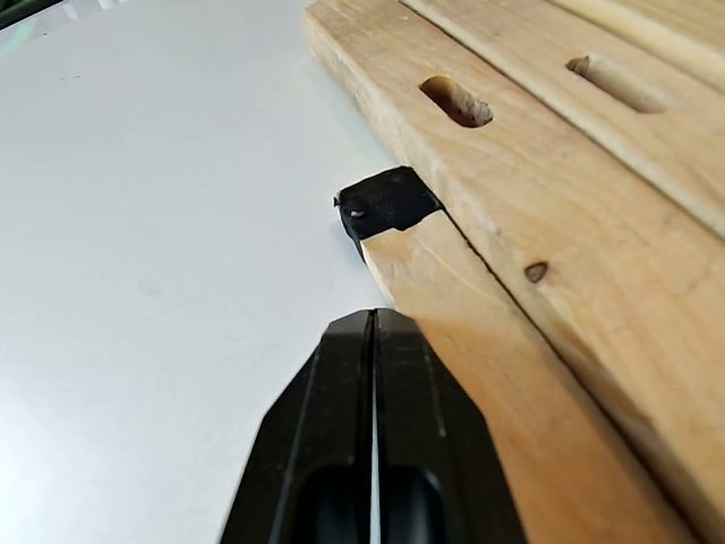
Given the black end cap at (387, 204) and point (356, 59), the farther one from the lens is point (356, 59).
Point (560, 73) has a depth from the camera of 11.9 centimeters.
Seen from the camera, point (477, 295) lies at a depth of 9.4 centimeters.
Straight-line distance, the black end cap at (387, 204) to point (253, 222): 5.9 centimeters.
